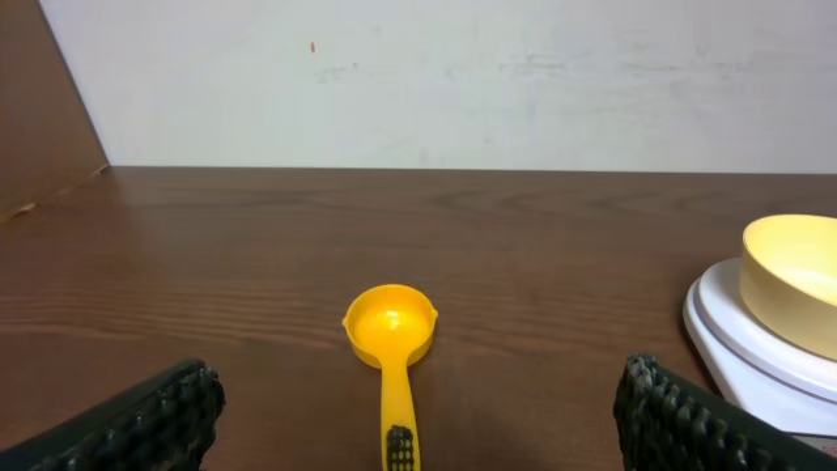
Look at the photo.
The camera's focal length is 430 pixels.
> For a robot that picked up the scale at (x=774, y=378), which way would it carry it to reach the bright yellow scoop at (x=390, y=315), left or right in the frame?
Left
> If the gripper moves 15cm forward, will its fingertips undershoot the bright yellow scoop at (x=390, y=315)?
Yes
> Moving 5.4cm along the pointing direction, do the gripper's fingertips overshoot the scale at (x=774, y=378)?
No
